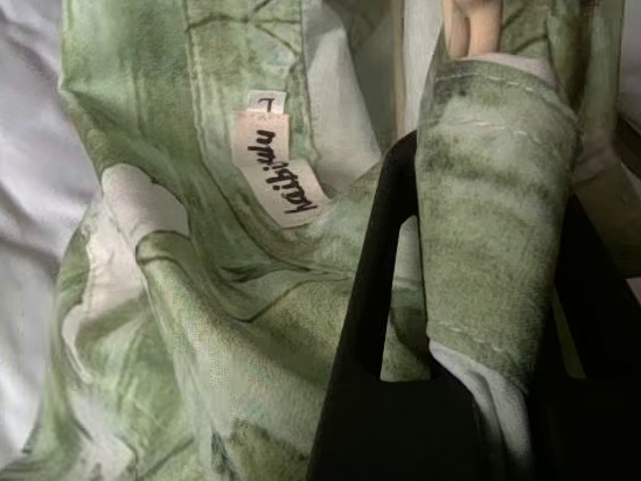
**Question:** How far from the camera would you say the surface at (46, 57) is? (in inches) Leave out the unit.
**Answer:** 18.5

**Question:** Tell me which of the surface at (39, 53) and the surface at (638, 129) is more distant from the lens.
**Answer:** surface at (638, 129)

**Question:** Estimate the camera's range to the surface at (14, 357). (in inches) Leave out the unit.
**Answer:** 14.8

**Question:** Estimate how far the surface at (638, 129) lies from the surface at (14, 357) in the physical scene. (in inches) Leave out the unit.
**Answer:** 39.8

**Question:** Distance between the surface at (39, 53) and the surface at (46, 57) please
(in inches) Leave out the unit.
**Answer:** 0.2

